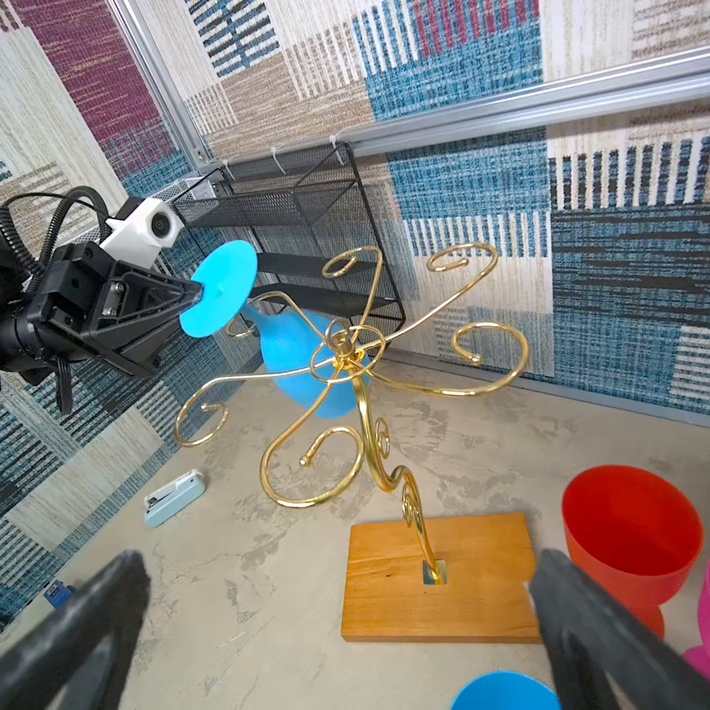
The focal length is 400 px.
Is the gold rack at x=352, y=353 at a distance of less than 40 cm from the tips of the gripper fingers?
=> Yep
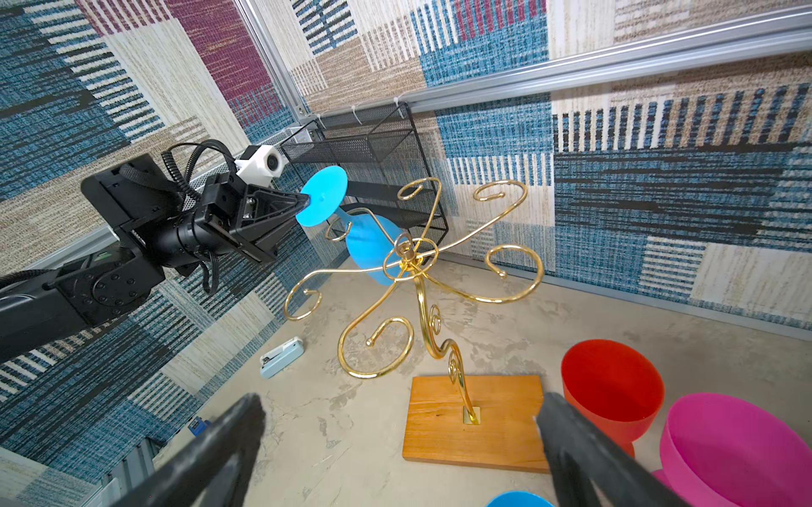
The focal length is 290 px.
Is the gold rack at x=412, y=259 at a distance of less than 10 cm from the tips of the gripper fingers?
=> Nope
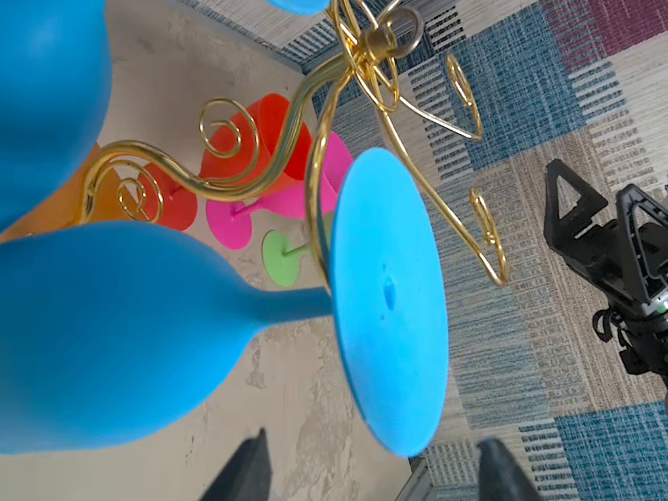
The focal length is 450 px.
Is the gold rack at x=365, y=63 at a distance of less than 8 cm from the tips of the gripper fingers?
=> Nope
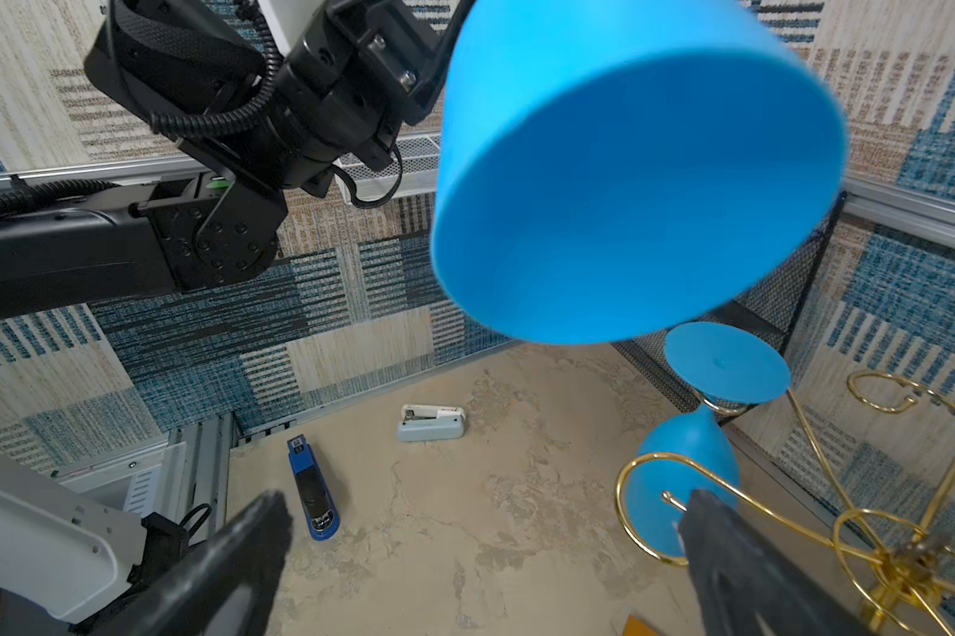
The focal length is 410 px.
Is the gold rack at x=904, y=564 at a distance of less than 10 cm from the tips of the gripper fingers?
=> Nope
